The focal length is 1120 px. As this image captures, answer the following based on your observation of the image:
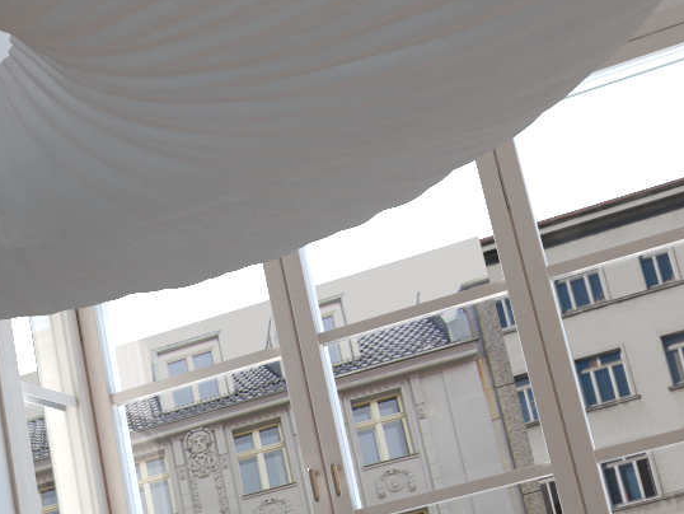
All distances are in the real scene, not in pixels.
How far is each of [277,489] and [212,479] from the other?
13.0 ft

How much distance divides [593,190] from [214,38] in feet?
92.5

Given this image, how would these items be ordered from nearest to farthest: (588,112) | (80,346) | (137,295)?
1. (80,346)
2. (588,112)
3. (137,295)

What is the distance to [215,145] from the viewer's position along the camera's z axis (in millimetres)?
1011

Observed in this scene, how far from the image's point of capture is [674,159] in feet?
89.7

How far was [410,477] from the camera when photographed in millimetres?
60091

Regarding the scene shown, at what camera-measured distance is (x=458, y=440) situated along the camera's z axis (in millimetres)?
59501

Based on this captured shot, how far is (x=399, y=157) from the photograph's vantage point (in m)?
1.14

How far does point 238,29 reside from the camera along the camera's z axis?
2.78 feet

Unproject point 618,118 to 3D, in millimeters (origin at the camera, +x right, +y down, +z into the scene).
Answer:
(6729, -3312, 27965)

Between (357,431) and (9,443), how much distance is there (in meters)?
59.4

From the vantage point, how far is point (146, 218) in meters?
1.13

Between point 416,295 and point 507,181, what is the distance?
5862 cm

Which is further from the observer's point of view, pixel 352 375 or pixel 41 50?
pixel 352 375

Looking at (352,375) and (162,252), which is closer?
(162,252)

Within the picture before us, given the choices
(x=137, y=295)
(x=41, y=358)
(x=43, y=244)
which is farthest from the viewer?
(x=41, y=358)

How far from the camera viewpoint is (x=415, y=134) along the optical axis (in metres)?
1.09

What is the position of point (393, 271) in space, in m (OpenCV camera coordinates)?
(2.84, 0.83, 62.34)

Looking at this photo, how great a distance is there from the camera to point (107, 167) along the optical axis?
104 cm

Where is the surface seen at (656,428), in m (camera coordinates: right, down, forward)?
(15.96, 8.61, 56.14)

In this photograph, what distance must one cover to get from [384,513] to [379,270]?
59585 mm

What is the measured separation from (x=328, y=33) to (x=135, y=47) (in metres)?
0.14

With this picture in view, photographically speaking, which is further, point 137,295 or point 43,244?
point 137,295
